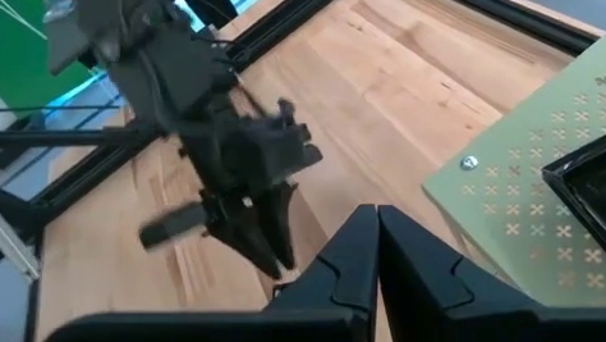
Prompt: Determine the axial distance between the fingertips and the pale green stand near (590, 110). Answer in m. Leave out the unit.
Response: 0.121

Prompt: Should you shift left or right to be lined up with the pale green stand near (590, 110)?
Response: right

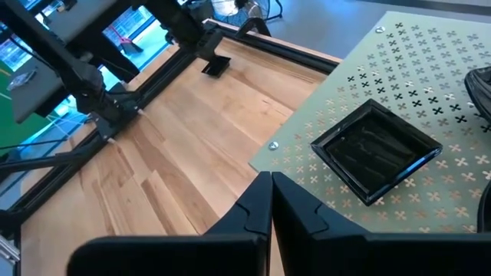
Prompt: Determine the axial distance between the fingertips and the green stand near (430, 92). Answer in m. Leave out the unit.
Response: 0.110

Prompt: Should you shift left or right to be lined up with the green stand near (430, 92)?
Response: right

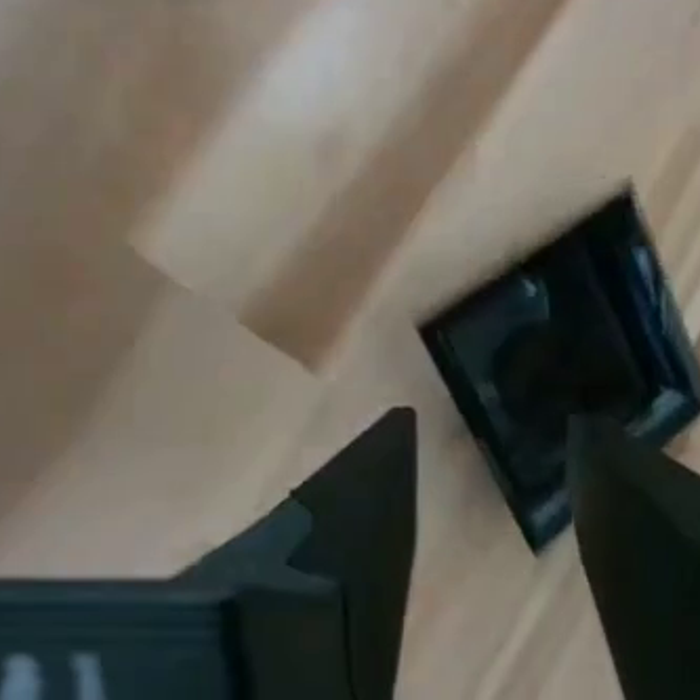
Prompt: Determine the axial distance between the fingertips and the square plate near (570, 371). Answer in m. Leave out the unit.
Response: 0.052

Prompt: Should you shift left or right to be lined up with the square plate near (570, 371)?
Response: right

